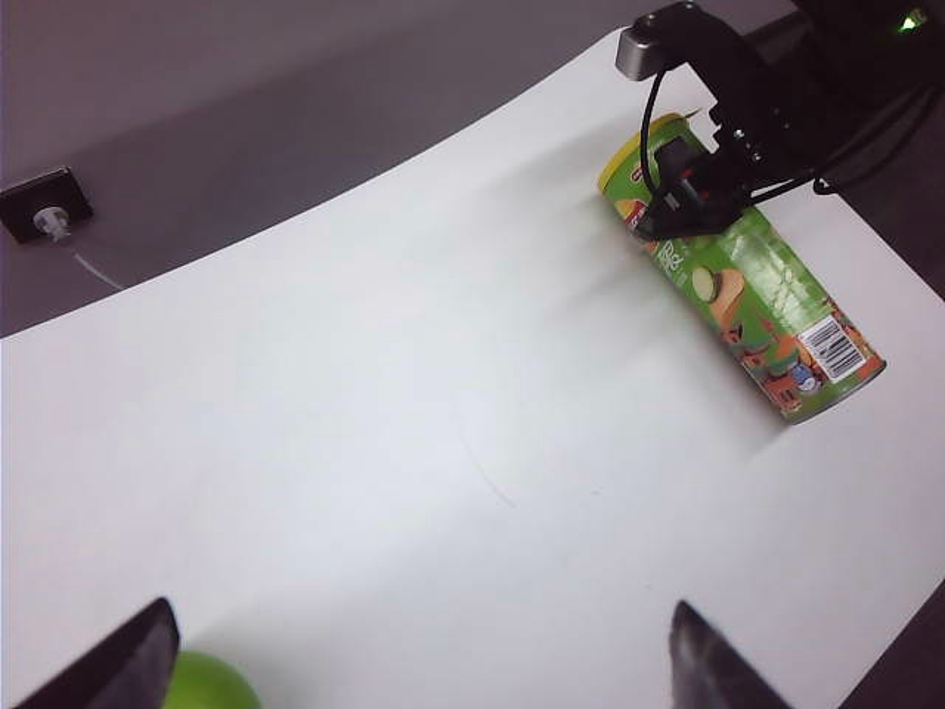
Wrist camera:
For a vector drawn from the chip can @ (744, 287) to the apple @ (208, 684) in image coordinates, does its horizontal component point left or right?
left
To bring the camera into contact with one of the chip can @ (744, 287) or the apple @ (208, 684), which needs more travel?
the chip can
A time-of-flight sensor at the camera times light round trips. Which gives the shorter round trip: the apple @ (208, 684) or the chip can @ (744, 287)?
the apple
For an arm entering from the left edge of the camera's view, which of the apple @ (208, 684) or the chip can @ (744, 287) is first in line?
the apple
